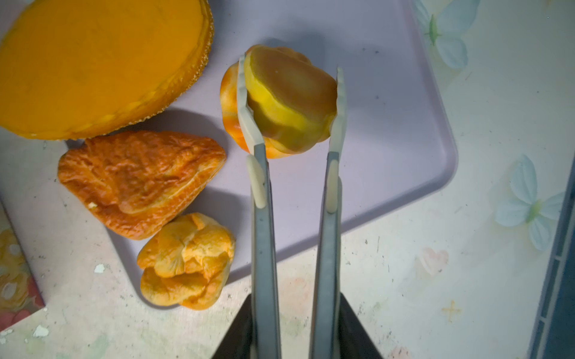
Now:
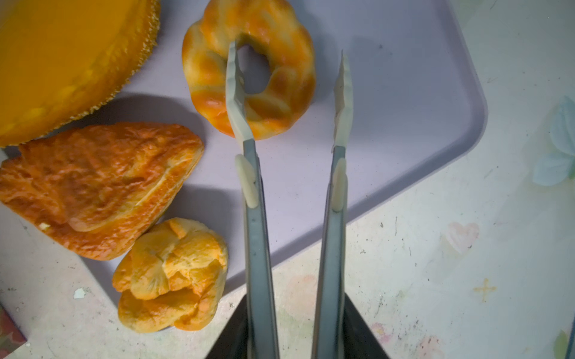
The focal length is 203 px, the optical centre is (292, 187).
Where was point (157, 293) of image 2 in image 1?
[174, 272]
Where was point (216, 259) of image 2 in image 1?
[226, 251]
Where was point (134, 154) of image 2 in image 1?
[174, 157]
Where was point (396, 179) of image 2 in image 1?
[381, 204]
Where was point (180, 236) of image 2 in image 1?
[199, 227]
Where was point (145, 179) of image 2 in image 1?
[179, 178]
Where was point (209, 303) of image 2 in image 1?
[216, 287]
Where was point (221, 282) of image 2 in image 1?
[227, 271]
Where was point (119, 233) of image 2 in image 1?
[152, 218]
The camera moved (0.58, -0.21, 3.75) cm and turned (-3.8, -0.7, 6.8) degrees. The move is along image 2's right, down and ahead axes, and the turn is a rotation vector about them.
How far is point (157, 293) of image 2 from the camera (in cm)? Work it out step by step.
Match in image 1: (174, 272)
Lens distortion: small, but non-square pixels can throw off triangulation
Estimated depth: about 15.3 cm
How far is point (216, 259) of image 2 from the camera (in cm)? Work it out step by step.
Match in image 1: (226, 251)
Lens distortion: small
Corrected for the turn = (226, 251) rotated by (3.8, 0.7, -6.8) degrees = (237, 243)
Parallax in x = 237 - 216 = 21 px
Pixels from centre = 237 - 292 = -55 px
Depth = (focal length * move right - pixels from centre * move ahead) / parallax = (203 * 0.58 - (-55) * 3.75) / 21 = (117.74 - (-206.25)) / 21 = 323.99 / 21 = 15.4 cm
